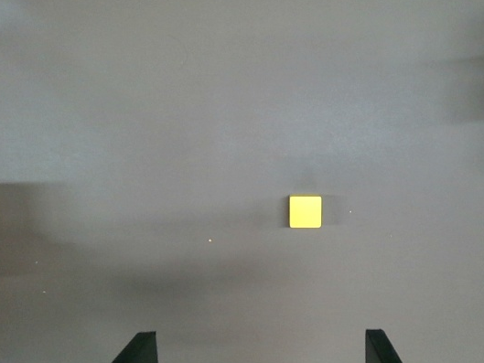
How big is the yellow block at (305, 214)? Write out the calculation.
Actual size ≈ 5.3 cm
Edge pixels: (305, 195), (305, 228)
Size in pixels = 228 - 195 = 33 px
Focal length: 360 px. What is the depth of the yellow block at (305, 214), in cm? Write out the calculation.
Distance = focal length * actual size / size in pixels = 360 * 5.3 / 33 = 57.8 cm
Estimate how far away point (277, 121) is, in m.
0.59
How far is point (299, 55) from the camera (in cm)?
57.1
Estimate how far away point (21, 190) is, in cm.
60.6
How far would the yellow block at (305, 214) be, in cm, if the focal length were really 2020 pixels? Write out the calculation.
Distance = focal length * actual size / size in pixels = 2020 * 5.3 / 33 = 324.4 cm
